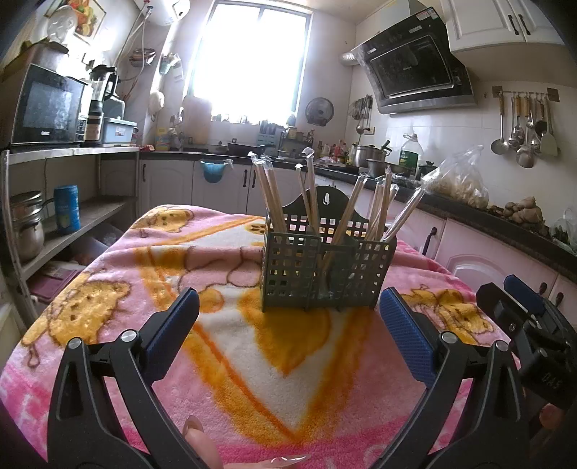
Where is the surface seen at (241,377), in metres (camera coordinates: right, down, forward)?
(-0.044, 0.138, 0.172)

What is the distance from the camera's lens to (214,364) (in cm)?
18.0

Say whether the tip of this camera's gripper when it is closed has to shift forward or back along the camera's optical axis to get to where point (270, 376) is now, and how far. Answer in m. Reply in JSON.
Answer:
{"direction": "forward", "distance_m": 0.049}

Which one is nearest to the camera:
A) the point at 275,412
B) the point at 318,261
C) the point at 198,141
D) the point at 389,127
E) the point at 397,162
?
the point at 275,412

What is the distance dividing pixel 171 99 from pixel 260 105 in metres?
0.881

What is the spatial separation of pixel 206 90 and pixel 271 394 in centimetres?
235.9

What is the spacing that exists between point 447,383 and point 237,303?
0.271 m

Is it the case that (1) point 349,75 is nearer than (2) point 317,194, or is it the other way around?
(2) point 317,194

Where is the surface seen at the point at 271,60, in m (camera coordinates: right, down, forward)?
(-0.173, -1.760, 1.816)

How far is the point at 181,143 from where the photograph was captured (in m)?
1.646

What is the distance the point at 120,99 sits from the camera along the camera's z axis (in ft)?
3.829

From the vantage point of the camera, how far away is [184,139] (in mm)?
1715

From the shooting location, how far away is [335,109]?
2021 millimetres

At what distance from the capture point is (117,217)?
4.065 feet

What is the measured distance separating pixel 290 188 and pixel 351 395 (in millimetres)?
1551

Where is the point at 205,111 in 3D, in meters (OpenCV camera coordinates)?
(-0.761, -1.091, 1.745)

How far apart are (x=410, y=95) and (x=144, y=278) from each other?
1.631m

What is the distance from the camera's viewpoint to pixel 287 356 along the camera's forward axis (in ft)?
0.678

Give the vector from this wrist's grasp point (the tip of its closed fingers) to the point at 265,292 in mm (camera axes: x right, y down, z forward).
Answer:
(-28, 45, 144)

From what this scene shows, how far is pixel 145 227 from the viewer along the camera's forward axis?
0.467m

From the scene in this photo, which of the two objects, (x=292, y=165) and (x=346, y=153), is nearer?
(x=292, y=165)

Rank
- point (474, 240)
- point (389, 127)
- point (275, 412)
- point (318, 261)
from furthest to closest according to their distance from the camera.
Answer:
point (389, 127) > point (474, 240) > point (318, 261) > point (275, 412)

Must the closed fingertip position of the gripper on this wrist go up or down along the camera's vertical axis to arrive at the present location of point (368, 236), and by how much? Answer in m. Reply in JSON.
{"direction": "up", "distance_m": 0.024}

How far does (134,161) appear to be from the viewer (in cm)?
123.6

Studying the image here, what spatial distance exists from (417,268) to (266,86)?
2170 mm

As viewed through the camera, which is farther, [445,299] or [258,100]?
[258,100]

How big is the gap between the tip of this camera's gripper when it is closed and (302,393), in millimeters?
120
